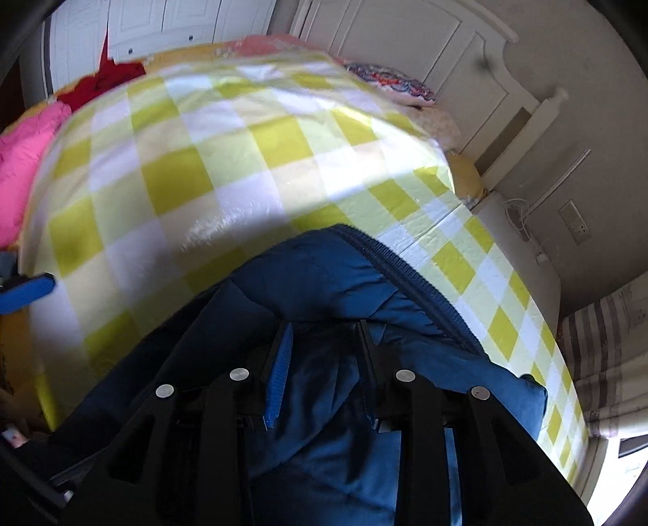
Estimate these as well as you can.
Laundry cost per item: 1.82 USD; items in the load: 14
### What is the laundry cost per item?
The laundry cost is 1.82 USD per item.

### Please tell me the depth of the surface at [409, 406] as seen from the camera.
6.3 cm

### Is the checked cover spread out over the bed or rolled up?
The checked cover is spread out over the bed.

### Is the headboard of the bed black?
No, the headboard is white.

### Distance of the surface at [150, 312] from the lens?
15.4 cm

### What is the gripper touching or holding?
The gripper appears to be holding a dark blue padded piece of fabric, possibly a jacket.

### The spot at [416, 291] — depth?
15.1 cm

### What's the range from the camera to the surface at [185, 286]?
17.2 cm

